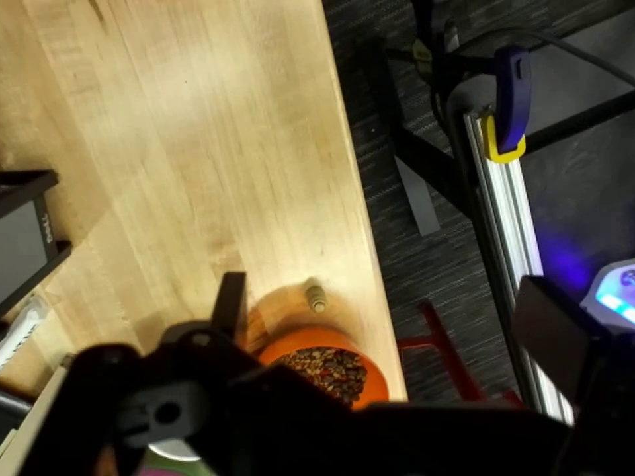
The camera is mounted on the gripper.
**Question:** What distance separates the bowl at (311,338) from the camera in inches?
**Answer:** The bowl at (311,338) sits 15.5 in from the camera.

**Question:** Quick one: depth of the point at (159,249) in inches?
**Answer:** Along the camera's viewing axis, the point at (159,249) is 14.6 in out.

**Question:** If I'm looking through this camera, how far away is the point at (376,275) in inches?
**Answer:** The camera is separated from the point at (376,275) by 16.0 in.

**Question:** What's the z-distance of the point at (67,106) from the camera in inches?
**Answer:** The point at (67,106) appears at a camera distance of 12.8 in.

